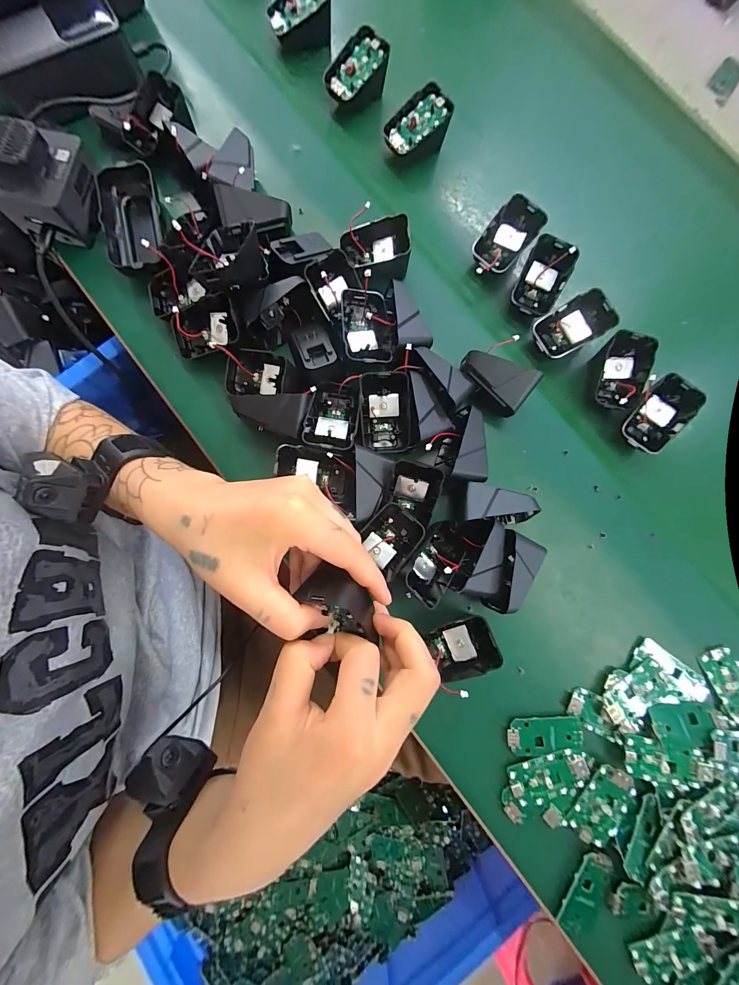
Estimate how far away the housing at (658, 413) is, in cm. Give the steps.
Opposite edges: (687, 381), (637, 450)
Real size ≈ 8.2 cm
Size in the image = sqrt((687 - 637)^2 + (450 - 381)^2) = 85 px
Focal length ≈ 340 px
Depth = focal length * real size / size in the image = 340 * 8.2 / 85 = 32.8 cm
